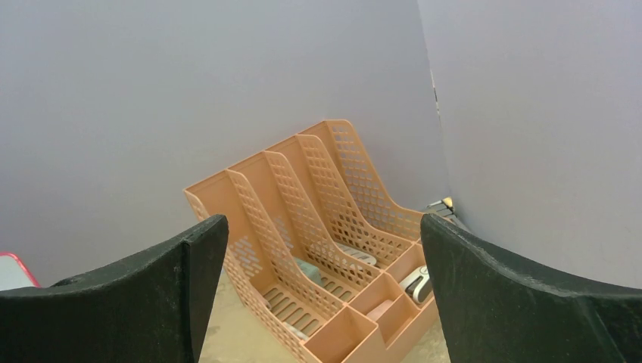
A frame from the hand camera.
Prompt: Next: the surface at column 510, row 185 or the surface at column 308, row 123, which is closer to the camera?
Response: The surface at column 510, row 185

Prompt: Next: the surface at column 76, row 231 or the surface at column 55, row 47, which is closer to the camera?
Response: The surface at column 55, row 47

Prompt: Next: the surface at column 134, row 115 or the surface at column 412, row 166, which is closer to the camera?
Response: The surface at column 134, row 115

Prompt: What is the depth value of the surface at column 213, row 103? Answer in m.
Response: About 0.671 m

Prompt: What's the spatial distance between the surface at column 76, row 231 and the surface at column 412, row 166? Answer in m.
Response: About 0.793 m

